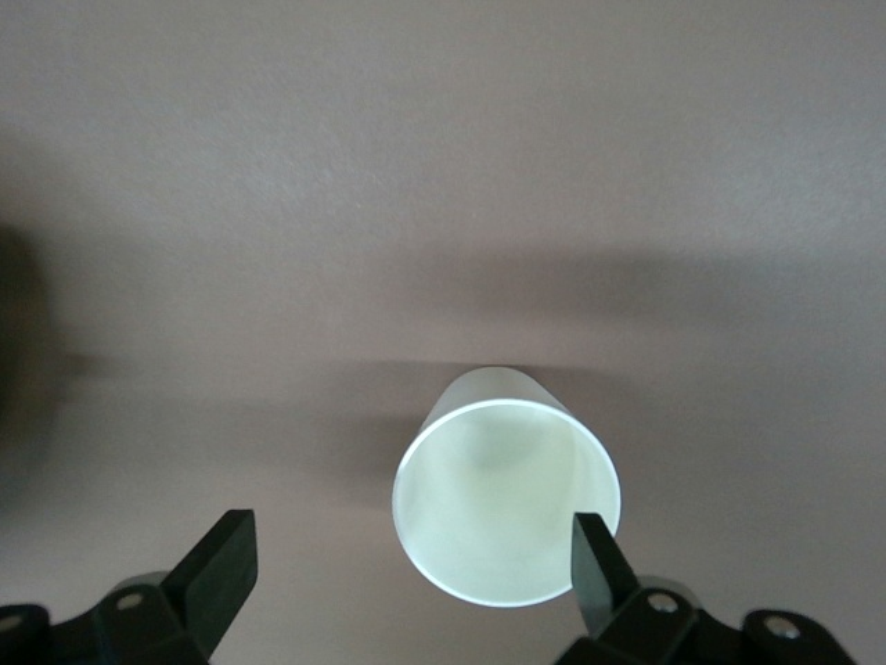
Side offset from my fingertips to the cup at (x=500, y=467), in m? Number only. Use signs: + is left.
-0.036
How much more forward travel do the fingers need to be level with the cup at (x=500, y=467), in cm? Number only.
9.5
